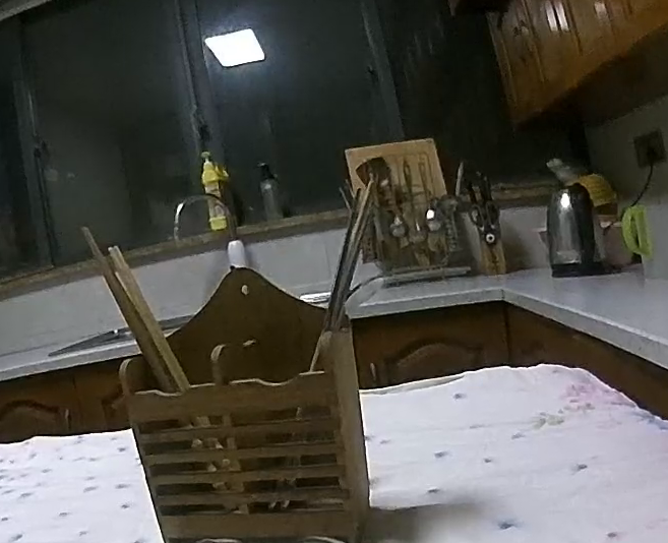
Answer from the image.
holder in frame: yes
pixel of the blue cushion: no blue cushion visible
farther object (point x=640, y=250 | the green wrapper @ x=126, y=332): no green wrapper in this image
